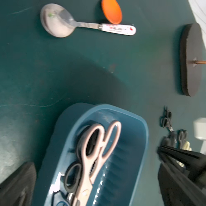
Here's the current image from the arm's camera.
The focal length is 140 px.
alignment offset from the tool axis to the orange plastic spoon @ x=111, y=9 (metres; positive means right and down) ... (+0.022, -0.100)
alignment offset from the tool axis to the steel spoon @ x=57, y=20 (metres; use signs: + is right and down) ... (-0.049, -0.085)
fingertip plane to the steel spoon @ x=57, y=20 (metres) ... 0.125
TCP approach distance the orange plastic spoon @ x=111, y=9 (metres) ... 0.194
